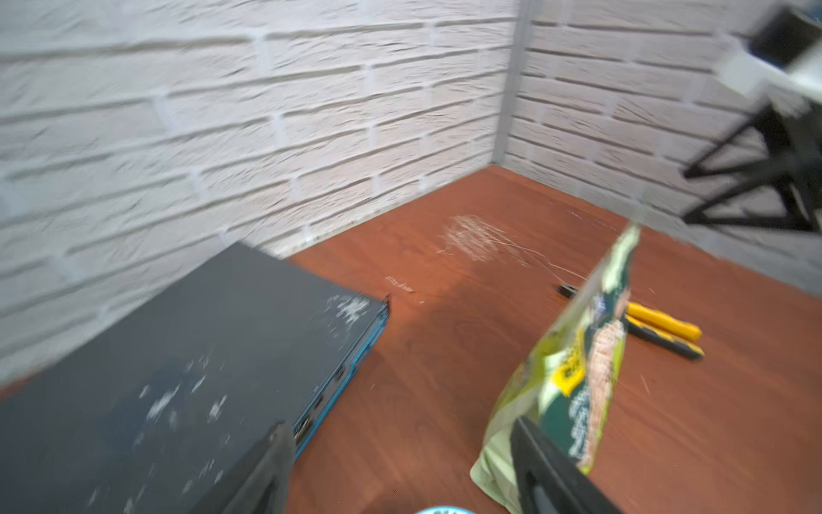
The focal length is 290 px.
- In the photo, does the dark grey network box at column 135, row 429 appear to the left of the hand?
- yes
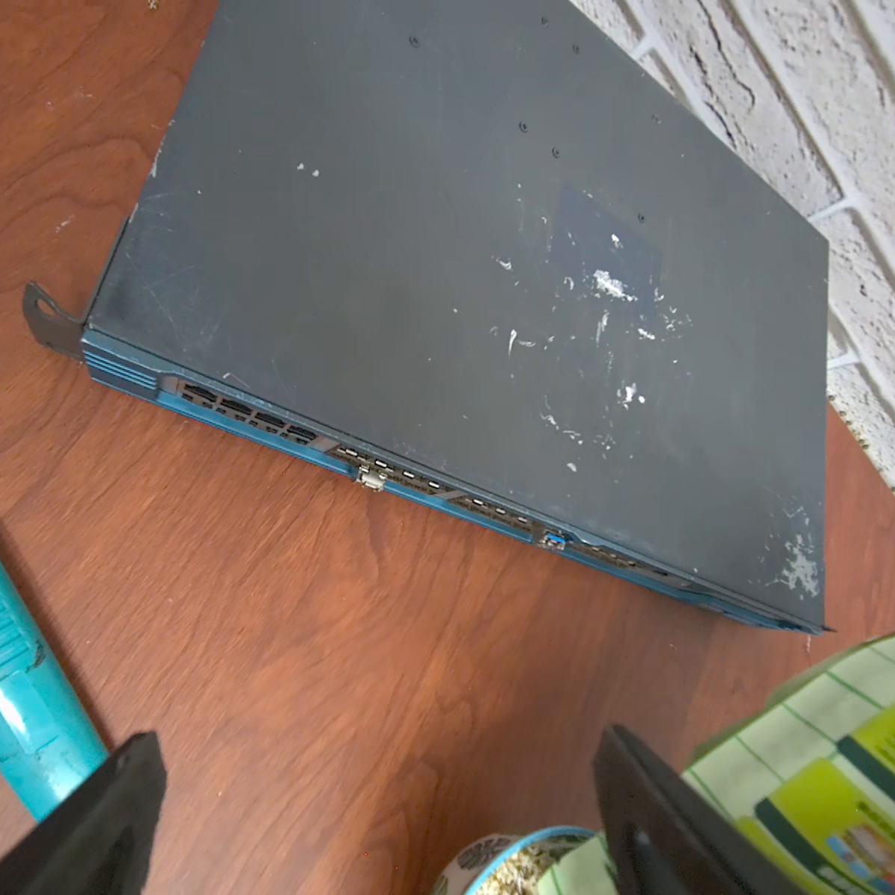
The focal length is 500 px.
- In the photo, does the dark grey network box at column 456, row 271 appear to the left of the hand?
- no
